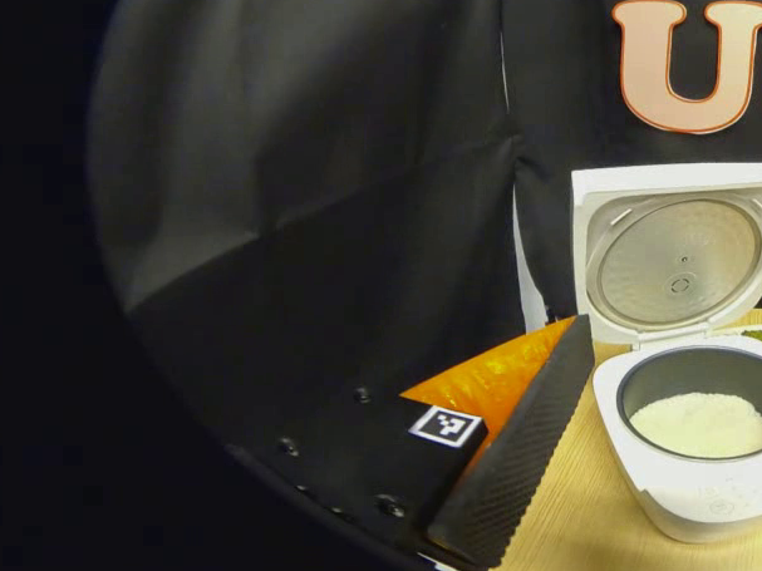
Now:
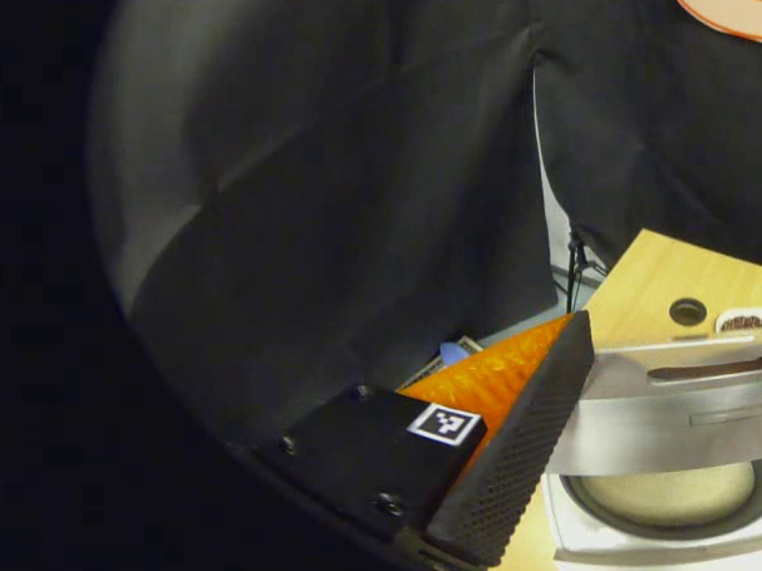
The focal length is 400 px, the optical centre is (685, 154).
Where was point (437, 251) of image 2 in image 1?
[439, 325]
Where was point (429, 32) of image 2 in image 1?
[444, 130]
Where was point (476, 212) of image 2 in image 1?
[470, 293]
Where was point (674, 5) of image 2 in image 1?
[628, 113]
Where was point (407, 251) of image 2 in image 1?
[416, 321]
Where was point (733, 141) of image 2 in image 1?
hidden
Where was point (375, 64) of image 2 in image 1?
[406, 150]
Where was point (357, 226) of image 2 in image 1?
[378, 289]
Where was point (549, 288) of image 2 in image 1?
hidden
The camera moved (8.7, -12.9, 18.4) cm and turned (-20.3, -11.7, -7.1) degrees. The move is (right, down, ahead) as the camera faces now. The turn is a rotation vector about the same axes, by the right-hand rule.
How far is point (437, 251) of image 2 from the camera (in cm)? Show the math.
Same point in image 1: (439, 325)
Lens distortion: too large to triangulate
Depth by eye ≈ 64.2 cm
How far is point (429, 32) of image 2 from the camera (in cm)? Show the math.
Same point in image 1: (444, 130)
Lens distortion: too large to triangulate
Depth by eye ≈ 48.5 cm
